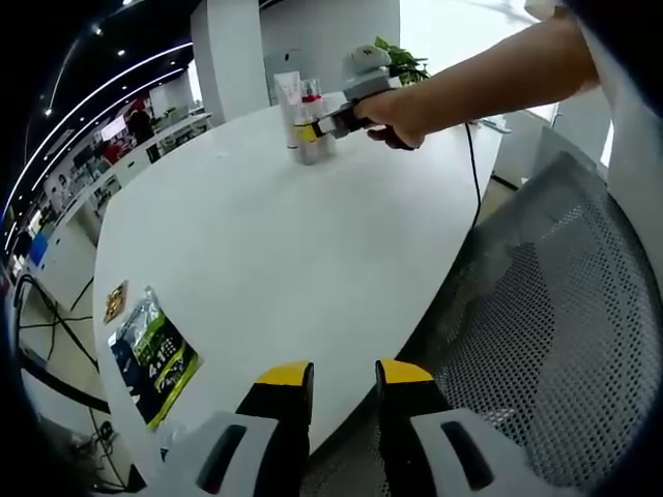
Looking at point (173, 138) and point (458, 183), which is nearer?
point (458, 183)

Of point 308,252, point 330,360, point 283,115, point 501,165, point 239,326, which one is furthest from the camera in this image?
point 501,165

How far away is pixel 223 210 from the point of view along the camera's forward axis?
0.307 metres

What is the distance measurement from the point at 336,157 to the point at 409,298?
12.65 inches

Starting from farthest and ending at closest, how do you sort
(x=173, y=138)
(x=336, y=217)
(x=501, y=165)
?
(x=173, y=138)
(x=501, y=165)
(x=336, y=217)

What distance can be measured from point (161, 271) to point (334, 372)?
10.71 inches

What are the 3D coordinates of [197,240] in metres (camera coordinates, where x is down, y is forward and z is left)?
(-0.032, 0.267, 0.210)

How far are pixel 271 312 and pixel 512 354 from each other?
0.203 m

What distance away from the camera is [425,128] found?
207 mm

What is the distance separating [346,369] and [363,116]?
0.934ft

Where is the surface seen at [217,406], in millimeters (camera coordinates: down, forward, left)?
(124, 136, 108)

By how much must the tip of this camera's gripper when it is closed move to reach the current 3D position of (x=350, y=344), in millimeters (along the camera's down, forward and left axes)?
(18, 51, -10)

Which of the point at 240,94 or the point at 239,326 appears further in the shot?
the point at 240,94

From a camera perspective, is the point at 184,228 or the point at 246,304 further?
the point at 184,228

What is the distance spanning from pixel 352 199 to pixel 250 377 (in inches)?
10.04

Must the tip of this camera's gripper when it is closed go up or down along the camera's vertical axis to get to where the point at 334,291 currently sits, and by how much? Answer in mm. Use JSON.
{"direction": "up", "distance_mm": 23}

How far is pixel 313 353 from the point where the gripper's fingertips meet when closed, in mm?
57

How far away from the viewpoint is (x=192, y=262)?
241 mm

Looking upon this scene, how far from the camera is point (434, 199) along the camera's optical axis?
301mm

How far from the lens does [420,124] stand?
204 mm

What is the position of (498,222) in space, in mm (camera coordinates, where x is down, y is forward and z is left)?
(-47, 203, -181)

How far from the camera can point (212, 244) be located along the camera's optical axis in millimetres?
258

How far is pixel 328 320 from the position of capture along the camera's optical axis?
0.190 meters

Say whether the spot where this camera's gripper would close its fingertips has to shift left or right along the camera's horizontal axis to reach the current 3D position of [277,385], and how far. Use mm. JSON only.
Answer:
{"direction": "left", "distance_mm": 26}

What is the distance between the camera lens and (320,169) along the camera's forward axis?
0.368 metres

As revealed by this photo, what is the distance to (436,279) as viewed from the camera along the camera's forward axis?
213 mm

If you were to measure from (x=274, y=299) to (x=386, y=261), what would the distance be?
12.3 centimetres
